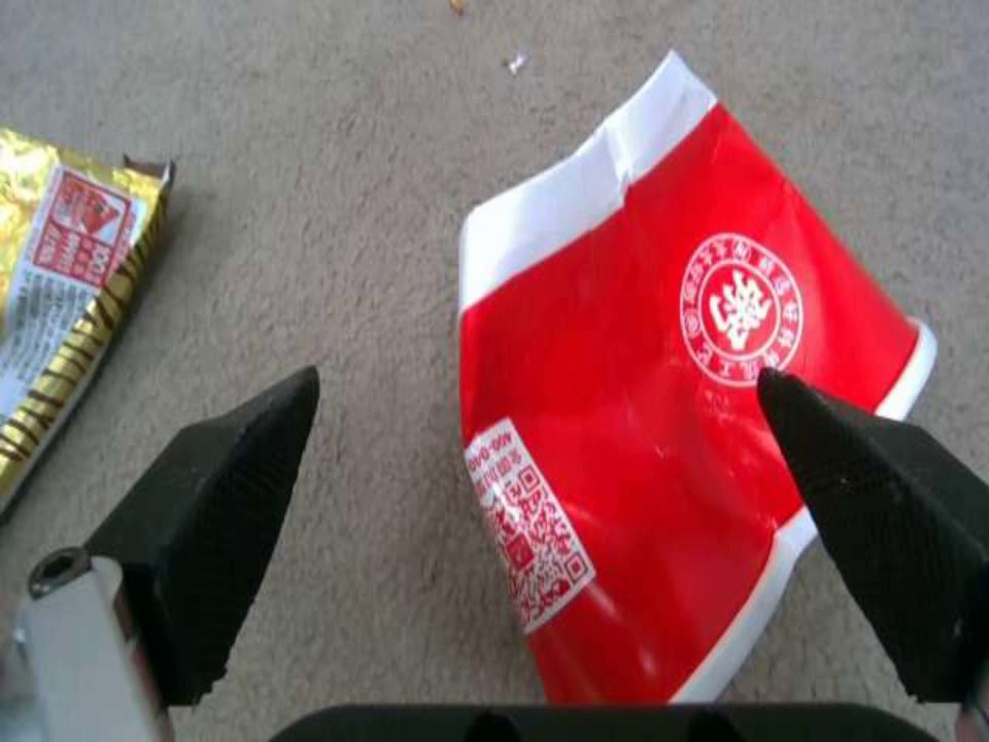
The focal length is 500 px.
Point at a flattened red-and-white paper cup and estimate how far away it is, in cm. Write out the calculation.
Pixel: (659, 382)
Endpoints: (498, 543), (833, 233)
Span in the image = √((833 - 498)² + (543 - 233)²) = 456 px
Actual span ≈ 13.3 cm
Depth = focal length · actual span / span in the image = 500 · 13.3 / 456 = 14.6 cm
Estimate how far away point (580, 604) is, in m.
0.128
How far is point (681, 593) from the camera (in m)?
0.130
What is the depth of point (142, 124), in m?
0.245
